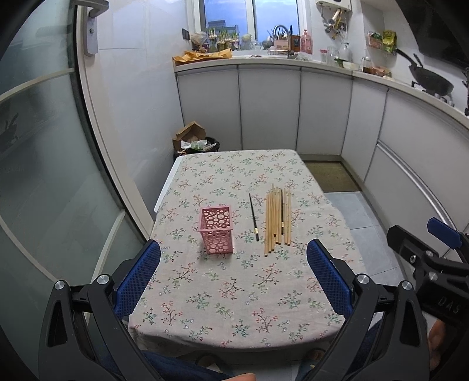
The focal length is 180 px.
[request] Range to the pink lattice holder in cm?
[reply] Relative to the camera, the pink lattice holder sits at a depth of 41.1 centimeters.
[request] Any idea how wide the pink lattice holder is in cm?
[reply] Side to side, the width of the pink lattice holder is about 7.6 centimeters.
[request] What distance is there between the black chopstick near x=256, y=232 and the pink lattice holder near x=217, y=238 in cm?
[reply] Going straight from the black chopstick near x=256, y=232 to the pink lattice holder near x=217, y=238 covers 13.1 centimeters.
